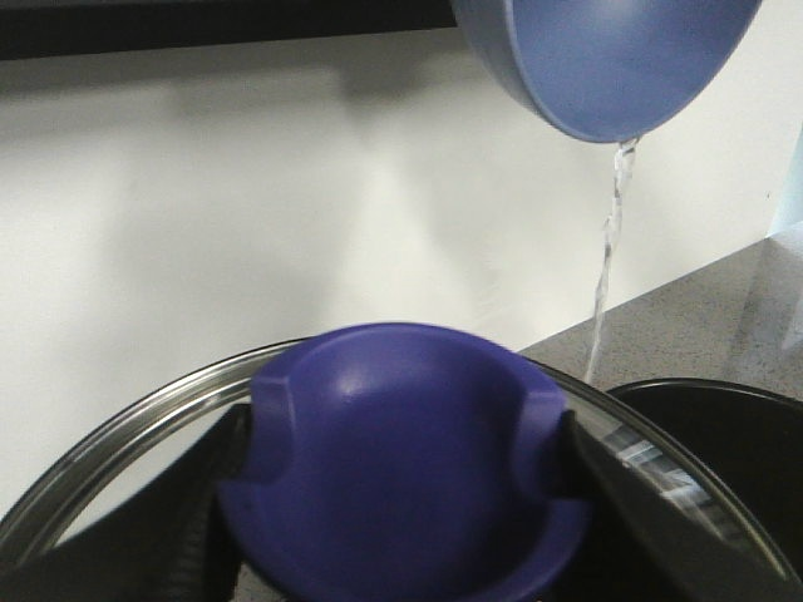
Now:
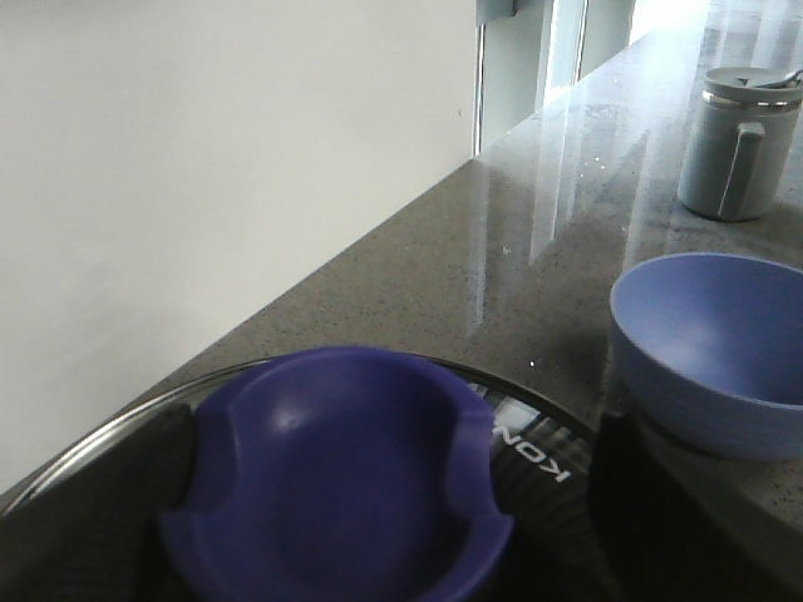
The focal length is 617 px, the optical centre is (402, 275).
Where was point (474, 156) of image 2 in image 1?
[771, 235]
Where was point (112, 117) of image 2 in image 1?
[533, 176]
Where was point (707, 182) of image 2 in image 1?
out of view
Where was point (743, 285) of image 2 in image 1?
out of view
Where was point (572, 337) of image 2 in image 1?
out of view
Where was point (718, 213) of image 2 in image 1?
out of view
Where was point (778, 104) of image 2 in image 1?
out of view
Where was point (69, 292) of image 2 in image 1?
[476, 285]
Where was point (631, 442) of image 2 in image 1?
on the gripper
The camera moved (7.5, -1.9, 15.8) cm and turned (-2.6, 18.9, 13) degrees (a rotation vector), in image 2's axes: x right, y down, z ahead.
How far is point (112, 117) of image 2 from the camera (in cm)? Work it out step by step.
Same point in image 1: (533, 176)
Lens distortion: small
Corrected for the turn = (533, 176) rotated by (2.6, -18.9, -13) degrees = (300, 144)
Shift in x = 300 - 112 = 188 px
Pixels from centre = 300 - 402 = -102 px
Depth = (focal length * move right - pixels from centre * move ahead) / shift = (617 * 7.5 - (-102) * 15.8) / 188 = (4627.5 - (-1611.6)) / 188 = 6239.1 / 188 = 33.2 cm
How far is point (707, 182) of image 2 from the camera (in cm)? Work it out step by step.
Same point in image 1: out of view, so can't triangulate
Depth ~ 59.2 cm
